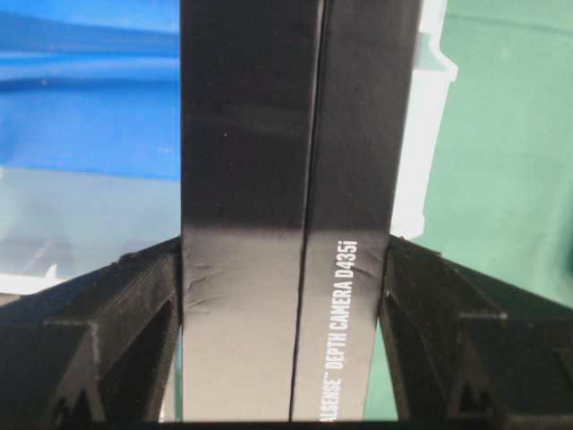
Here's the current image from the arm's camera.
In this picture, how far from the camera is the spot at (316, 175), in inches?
5.2 inches
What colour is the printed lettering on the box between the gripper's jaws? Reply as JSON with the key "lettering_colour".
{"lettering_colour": "white"}
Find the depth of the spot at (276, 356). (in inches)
5.9 inches
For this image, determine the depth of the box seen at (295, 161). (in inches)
5.2 inches
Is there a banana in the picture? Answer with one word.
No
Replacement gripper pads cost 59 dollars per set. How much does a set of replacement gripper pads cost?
A set of replacement gripper pads costs 59 dollars.
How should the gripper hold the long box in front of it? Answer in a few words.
Gently by its sides, without crushing it.
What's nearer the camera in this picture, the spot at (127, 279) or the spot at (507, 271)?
the spot at (127, 279)
